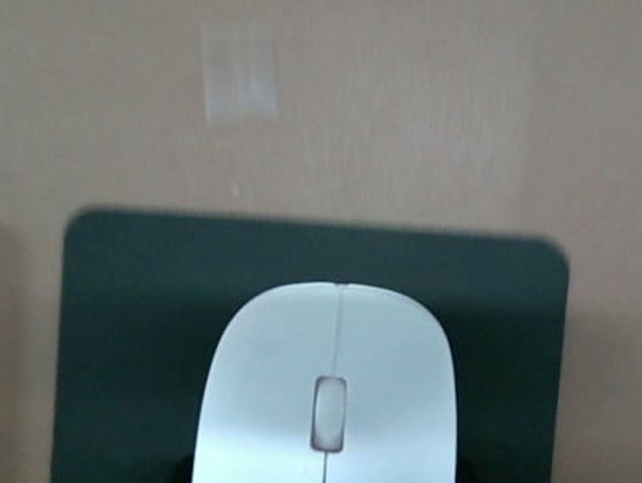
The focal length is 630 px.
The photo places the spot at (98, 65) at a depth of 207 mm.
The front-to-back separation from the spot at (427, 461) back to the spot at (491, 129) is 64 mm.
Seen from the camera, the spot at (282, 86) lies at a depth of 202 mm.
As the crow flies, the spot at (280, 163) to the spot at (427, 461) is 107 mm.
